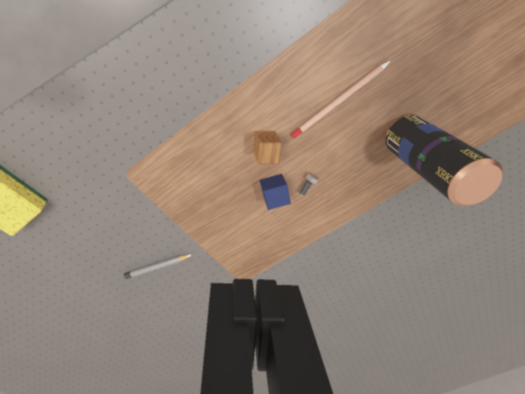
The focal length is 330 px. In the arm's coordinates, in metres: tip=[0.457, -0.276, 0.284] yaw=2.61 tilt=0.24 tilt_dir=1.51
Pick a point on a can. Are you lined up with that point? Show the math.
Can: pixel (444, 160)
Where the gripper would land: (209, 79)
Offset right in the picture ≈ 0.232 m
Offset up in the picture ≈ -0.051 m
Picture right, in the arm's axes = (cos(yaw), sin(yaw)) = (cos(2.61), sin(2.61)) = (-0.862, 0.507)
Picture up, in the arm's axes = (-sin(yaw), cos(yaw)) = (-0.507, -0.862)
Move = offset right · picture right + offset up · picture up = 0.232 · (-0.862, 0.507) + (-0.051) · (-0.507, -0.862) = (-0.174, 0.162) m
New position = tip + move = (0.457, -0.276) + (-0.174, 0.162) = (0.283, -0.114) m
Distance to move = √((-0.174)² + 0.162²) = 0.238 m
Lined up (within 0.02 m)? 0.238 ≥ 0.02, so no
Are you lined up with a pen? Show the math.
Pen: pixel (340, 99)
Where the gripper would land: (209, 79)
Offset right in the picture ≈ 0.154 m
Offset up in the picture ≈ -0.020 m
Picture right, in the arm's axes = (cos(yaw), sin(yaw)) = (cos(2.61), sin(2.61)) = (-0.862, 0.507)
Picture up, in the arm's axes = (-sin(yaw), cos(yaw)) = (-0.507, -0.862)
Move = offset right · picture right + offset up · picture up = 0.154 · (-0.862, 0.507) + (-0.020) · (-0.507, -0.862) = (-0.123, 0.095) m
New position = tip + move = (0.457, -0.276) + (-0.123, 0.095) = (0.334, -0.181) m
Distance to move = √((-0.123)² + 0.095²) = 0.155 m
Lined up (within 0.02 m)? 0.155 ≥ 0.02, so no
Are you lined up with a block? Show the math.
Block: pixel (267, 147)
Where the gripper would land: (209, 79)
Offset right in the picture ≈ 0.065 m
Offset up in the picture ≈ -0.065 m
Picture right, in the arm's axes = (cos(yaw), sin(yaw)) = (cos(2.61), sin(2.61)) = (-0.862, 0.507)
Picture up, in the arm's axes = (-sin(yaw), cos(yaw)) = (-0.507, -0.862)
Move = offset right · picture right + offset up · picture up = 0.065 · (-0.862, 0.507) + (-0.065) · (-0.507, -0.862) = (-0.023, 0.089) m
New position = tip + move = (0.457, -0.276) + (-0.023, 0.089) = (0.434, -0.187) m
Distance to move = √((-0.023)² + 0.089²) = 0.092 m
Lined up (within 0.02 m)? 0.092 ≥ 0.02, so no
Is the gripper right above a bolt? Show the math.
Bolt: pixel (308, 183)
Where the gripper would land: (209, 79)
Offset right in the picture ≈ 0.134 m
Offset up in the picture ≈ -0.131 m
Picture right, in the arm's axes = (cos(yaw), sin(yaw)) = (cos(2.61), sin(2.61)) = (-0.862, 0.507)
Picture up, in the arm's axes = (-sin(yaw), cos(yaw)) = (-0.507, -0.862)
Move = offset right · picture right + offset up · picture up = 0.134 · (-0.862, 0.507) + (-0.131) · (-0.507, -0.862) = (-0.049, 0.181) m
New position = tip + move = (0.457, -0.276) + (-0.049, 0.181) = (0.408, -0.095) m
Distance to move = √((-0.049)² + 0.181²) = 0.188 m
Lined up (within 0.02 m)? 0.188 ≥ 0.02, so no
